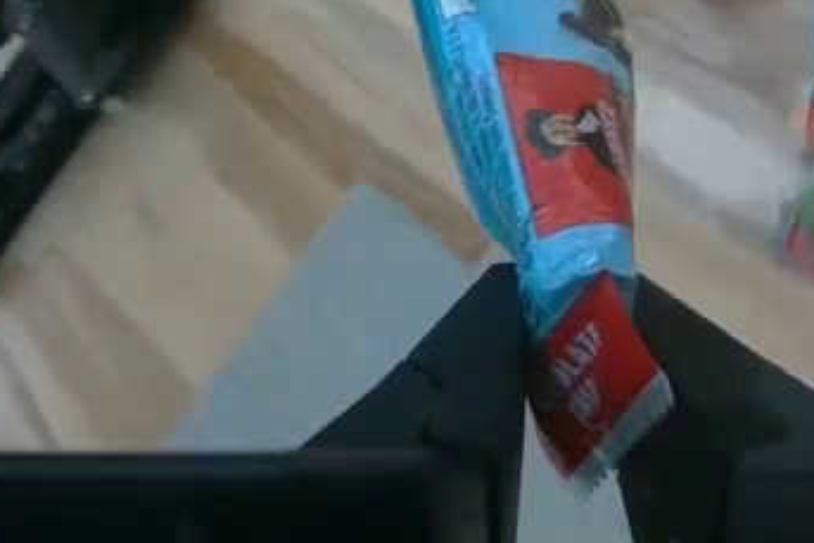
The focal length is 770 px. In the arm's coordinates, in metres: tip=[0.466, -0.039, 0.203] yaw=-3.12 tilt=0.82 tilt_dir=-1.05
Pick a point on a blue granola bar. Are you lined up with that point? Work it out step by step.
Blue granola bar: pixel (513, 88)
Spot straight below the gripper: (555, 288)
Offset right in the picture ≈ 0.005 m, after correcting for the viewing angle (in raw pixels, the point is left of the landing spot)
Offset up in the picture ≈ 0.019 m
Picture right, in the arm's axes = (cos(yaw), sin(yaw)) = (cos(-3.12), sin(-3.12)) = (-1.000, -0.022)
Picture up, in the arm's axes = (-sin(yaw), cos(yaw)) = (0.022, -1.000)
Move = offset right × picture right + offset up × picture up = 0.005 × (-1.000, -0.022) + 0.019 × (0.022, -1.000) = (-0.005, -0.019) m
Goal = tip + move = (0.466, -0.039) + (-0.005, -0.019) = (0.461, -0.058) m
Distance to move = √((-0.005)² + (-0.019)²) = 0.01965 m
Lined up (within 0.02 m)? 0.01965 < 0.02, so yes
